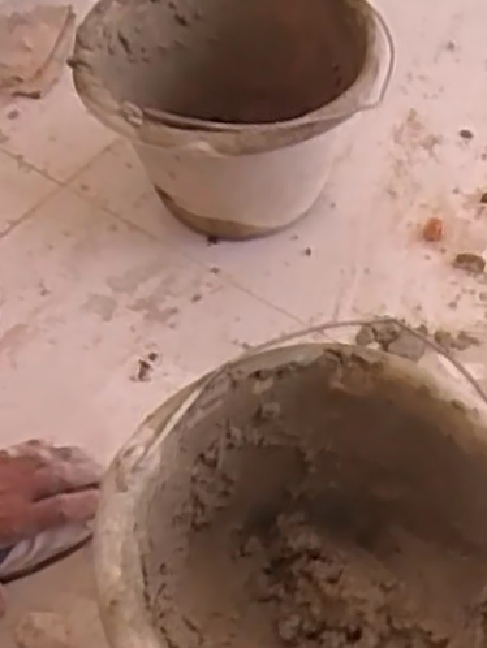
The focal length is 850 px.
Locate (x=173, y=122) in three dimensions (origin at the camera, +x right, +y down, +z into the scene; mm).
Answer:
(-52, -152, 669)

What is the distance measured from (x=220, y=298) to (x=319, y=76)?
0.793ft

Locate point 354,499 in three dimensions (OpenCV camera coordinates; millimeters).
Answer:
(81, 127, 602)

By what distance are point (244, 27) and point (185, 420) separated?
1.598 feet

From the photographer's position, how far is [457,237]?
0.81 meters

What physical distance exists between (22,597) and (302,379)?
0.28 metres

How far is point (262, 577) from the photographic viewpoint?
1.868 feet

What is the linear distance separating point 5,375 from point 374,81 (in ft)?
1.31

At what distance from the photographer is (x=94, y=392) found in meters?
0.75

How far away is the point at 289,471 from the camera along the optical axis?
0.59 m

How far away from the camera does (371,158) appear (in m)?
0.89

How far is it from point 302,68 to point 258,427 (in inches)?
17.41

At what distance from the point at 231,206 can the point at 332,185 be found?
0.15 meters

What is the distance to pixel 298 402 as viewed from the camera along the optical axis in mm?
553

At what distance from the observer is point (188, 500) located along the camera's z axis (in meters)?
0.54

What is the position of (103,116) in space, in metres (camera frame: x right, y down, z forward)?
(-0.110, -0.163, 0.699)

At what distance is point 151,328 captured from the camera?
2.565 ft

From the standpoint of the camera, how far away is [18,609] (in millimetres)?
631
